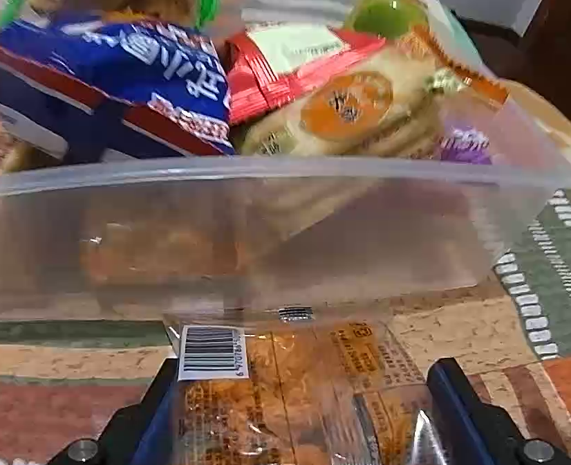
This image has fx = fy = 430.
Query: How far from the camera would you say the spot at (266, 385) is?
a) 0.274 m
b) 0.449 m
c) 0.167 m
d) 0.102 m
Result: d)
Query: depth check: the spot at (344, 183) beyond the spot at (433, 332)?
a) Yes
b) No
Result: b)
Query: how far away is the spot at (227, 3) from the camera in this shot
a) 0.329 m
b) 0.619 m
c) 1.165 m
d) 2.193 m
Result: a)
Query: Which is farther from the spot the photo was taken from, the spot at (228, 371) or the spot at (180, 293)?
a) the spot at (180, 293)
b) the spot at (228, 371)
Result: a)
Query: The spot at (392, 152) is how far from the camera?
a) 0.322 m
b) 0.132 m
c) 0.206 m
Result: b)
